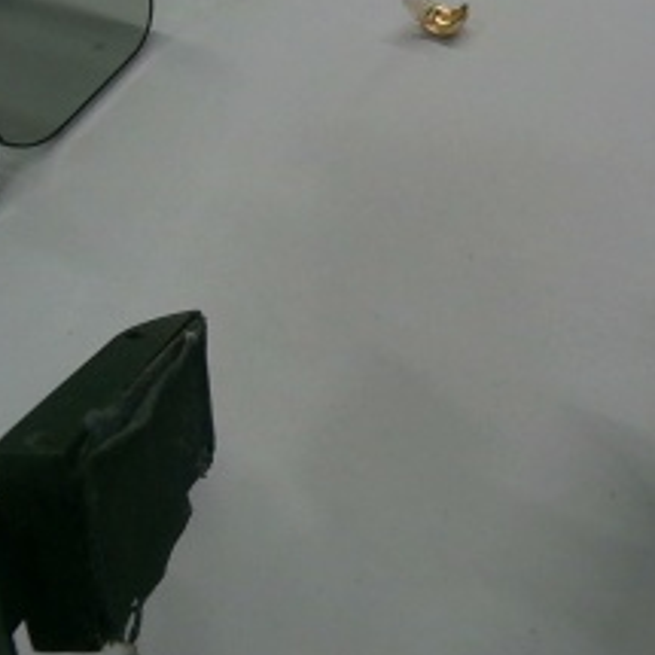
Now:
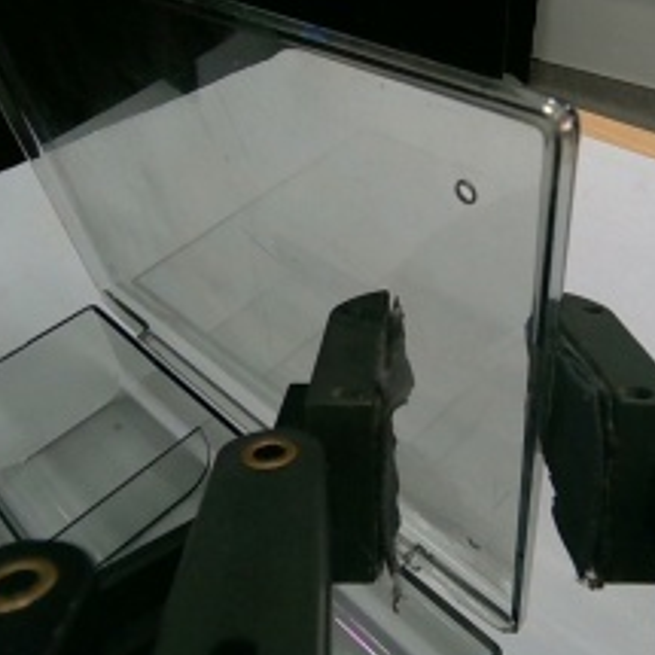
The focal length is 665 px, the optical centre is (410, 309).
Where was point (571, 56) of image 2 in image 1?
out of view
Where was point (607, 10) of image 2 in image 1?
out of view
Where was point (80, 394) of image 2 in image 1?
out of view
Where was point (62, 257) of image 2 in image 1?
out of view
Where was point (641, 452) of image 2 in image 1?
on the gripper
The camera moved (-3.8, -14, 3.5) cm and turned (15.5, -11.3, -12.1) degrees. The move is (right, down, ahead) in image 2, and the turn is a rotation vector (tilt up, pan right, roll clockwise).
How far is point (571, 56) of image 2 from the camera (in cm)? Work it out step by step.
In image 1: out of view, so can't triangulate
Depth ≈ 170.5 cm
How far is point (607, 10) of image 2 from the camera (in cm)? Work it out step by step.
In image 1: out of view, so can't triangulate
Depth ≈ 159.0 cm
